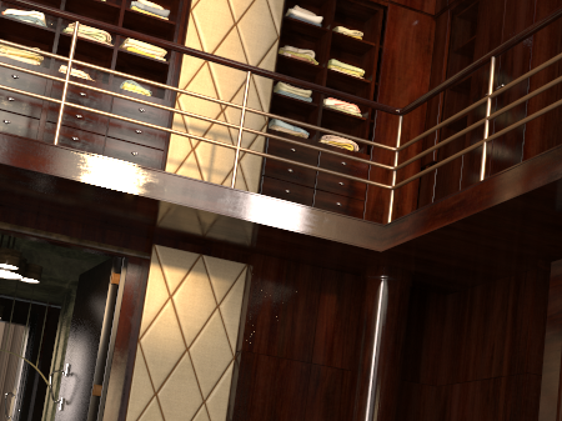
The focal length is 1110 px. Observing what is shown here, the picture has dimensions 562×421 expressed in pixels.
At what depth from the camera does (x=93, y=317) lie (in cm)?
687

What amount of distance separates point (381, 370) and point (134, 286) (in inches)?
61.8

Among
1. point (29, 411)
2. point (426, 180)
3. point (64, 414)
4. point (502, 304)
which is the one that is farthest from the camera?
point (29, 411)

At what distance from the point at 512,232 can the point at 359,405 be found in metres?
1.52

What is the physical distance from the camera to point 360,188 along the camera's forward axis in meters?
7.34

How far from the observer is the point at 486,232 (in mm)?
5732

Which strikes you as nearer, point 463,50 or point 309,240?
point 309,240

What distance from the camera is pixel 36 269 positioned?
24.0 feet

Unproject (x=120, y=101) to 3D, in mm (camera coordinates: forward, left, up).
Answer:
(6867, 966, 650)

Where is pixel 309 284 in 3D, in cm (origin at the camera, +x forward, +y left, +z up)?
(689, -18, -46)

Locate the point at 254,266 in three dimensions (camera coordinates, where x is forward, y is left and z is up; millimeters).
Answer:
(6786, 163, -345)

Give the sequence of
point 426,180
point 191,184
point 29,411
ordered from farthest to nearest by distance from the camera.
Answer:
1. point 29,411
2. point 426,180
3. point 191,184

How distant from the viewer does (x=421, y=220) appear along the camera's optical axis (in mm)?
5990

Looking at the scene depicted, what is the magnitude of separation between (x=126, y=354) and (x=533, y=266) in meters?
2.45

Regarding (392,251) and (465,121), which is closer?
(392,251)

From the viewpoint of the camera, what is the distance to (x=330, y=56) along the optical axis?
25.7 feet

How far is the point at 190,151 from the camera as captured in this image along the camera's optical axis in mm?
6907

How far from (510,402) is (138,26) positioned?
11.0ft

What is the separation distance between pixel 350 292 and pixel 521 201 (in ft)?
6.64

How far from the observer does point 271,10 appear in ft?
24.0

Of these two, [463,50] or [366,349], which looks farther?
[463,50]

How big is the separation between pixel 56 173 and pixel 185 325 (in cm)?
134

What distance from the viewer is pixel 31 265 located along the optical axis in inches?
288
